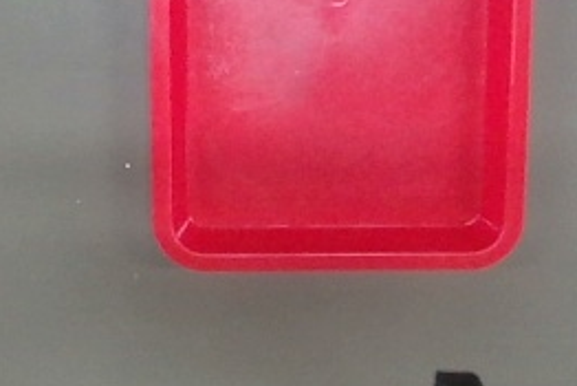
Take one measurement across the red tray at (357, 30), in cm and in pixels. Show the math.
Actual size ≈ 26.1 cm
Edges: (153, 30), (529, 30)
Size in the image = 529 − 153 = 376 px
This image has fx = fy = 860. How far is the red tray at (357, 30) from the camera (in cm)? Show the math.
Distance from the camera = focal length × actual size / size in the image = 860 × 26.1 / 376 = 59.7 cm
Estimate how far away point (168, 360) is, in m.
0.65
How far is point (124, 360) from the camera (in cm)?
64.9
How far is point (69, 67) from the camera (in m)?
0.62
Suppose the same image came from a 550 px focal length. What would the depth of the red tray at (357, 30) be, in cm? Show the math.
Distance from the camera = focal length × actual size / size in the image = 550 × 26.1 / 376 = 38.2 cm
